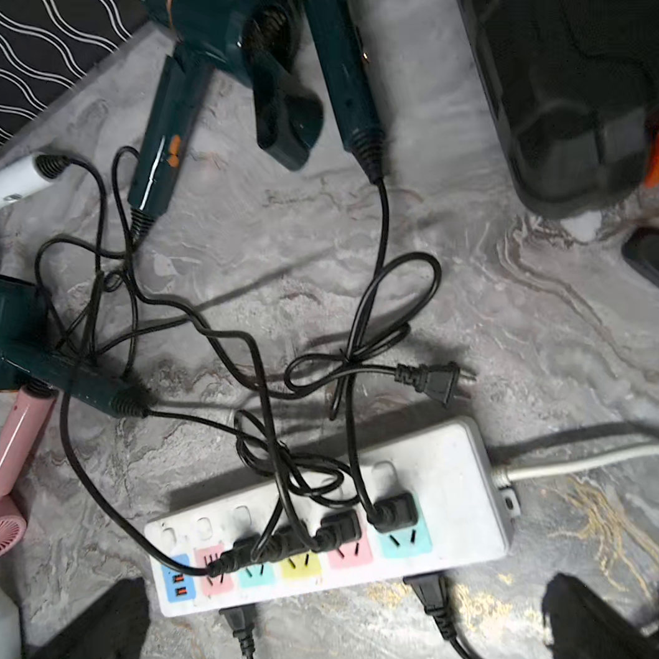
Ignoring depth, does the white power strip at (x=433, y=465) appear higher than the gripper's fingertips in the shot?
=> yes
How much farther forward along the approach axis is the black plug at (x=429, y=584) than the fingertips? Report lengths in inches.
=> about 4.7 in
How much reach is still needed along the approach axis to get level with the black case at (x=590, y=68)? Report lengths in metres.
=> about 0.157 m
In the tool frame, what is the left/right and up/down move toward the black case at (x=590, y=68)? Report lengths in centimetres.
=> 10.4 cm to the right, then 11.5 cm up
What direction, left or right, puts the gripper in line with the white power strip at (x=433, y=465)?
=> right
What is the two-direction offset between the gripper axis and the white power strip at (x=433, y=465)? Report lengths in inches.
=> 2.0 in to the right, then 3.1 in down
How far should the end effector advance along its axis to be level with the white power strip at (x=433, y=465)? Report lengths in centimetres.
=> about 14.4 cm
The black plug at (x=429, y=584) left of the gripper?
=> no
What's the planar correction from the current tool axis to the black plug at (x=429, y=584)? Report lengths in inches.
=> 1.9 in to the right, then 5.9 in down
